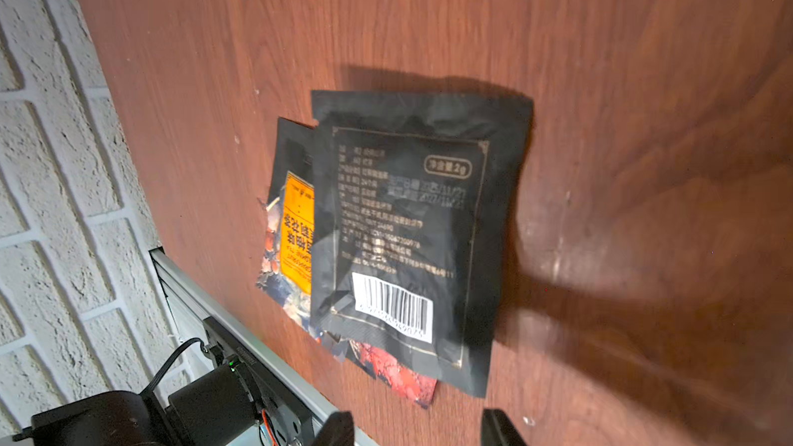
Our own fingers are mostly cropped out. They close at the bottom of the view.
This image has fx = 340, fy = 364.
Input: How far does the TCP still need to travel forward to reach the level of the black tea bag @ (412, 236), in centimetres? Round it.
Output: roughly 4cm
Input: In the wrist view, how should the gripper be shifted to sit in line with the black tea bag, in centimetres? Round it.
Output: left: 0cm, then up: 4cm
